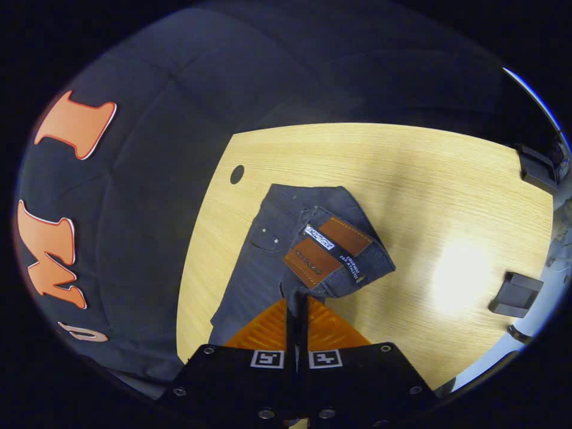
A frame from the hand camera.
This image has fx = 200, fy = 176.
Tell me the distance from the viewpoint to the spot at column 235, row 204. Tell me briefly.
Roughly 39.6 centimeters from the viewpoint.
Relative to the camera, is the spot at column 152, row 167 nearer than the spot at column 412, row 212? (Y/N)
N
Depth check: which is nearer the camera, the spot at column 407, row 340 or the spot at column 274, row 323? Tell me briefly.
the spot at column 274, row 323
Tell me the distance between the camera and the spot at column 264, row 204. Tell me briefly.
32.5 centimeters from the camera.
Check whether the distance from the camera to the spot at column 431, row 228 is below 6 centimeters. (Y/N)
N
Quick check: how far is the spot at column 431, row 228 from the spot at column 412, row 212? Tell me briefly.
Straight line: 2.9 centimeters.
